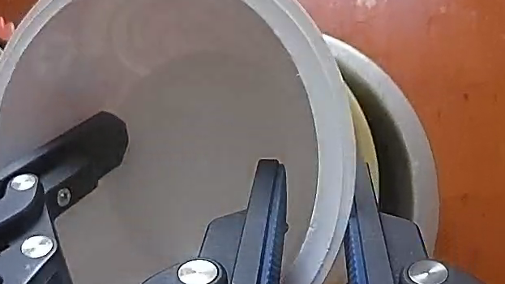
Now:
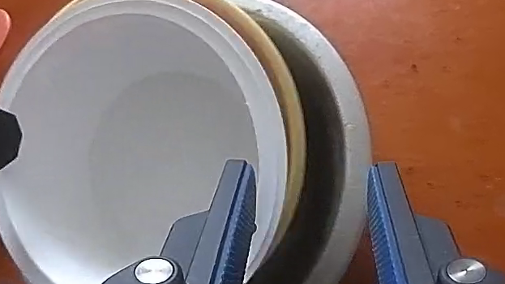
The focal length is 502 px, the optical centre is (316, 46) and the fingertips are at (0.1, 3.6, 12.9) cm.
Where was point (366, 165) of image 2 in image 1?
[428, 193]
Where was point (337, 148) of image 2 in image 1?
[404, 177]
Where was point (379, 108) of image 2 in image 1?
[436, 138]
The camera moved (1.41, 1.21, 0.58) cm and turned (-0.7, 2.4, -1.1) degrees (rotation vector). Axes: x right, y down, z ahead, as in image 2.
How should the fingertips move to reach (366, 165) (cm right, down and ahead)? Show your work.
Same point in image 1: (428, 193)
Lens distortion: too large to triangulate
Depth by eye ≈ 15.0 cm
Right of the camera = (x - centre x) · depth / focal length = (366 - 316) · 15.0 / 502 = 1.5 cm
Down from the camera = (y - centre y) · depth / focal length = (165 - 46) · 15.0 / 502 = 3.6 cm
From the fingertips = (right, down, depth) - fingertips = (1.5, 3.6, 15.0) - (0.1, 3.6, 12.9) = (1.4, 0.0, 2.1) cm
Between the fingers? no
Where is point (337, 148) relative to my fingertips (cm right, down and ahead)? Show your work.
Same point in image 1: (404, 177)
Lens distortion: small
Without the rotation = (404, 177) rotated by (0.7, -2.4, 1.1) degrees = (380, 171)
Shift in x = 380 - 337 = 43 px
Pixels from centre = 380 - 316 = 64 px
Depth = (focal length · move right - pixels from centre · move ahead) / shift = (502 · 1.41 - 64 · 0.58) / 43 = (707.82 - 37.12) / 43 = 670.7 / 43 = 15.6 cm
Right of the camera = (x - centre x) · depth / focal length = (337 - 316) · 15.6 / 502 = 0.7 cm
Down from the camera = (y - centre y) · depth / focal length = (148 - 46) · 15.6 / 502 = 3.2 cm
From the fingertips = (right, down, depth) - fingertips = (0.7, 3.2, 15.6) - (0.1, 3.6, 12.9) = (0.6, -0.4, 2.7) cm
Between the fingers? no
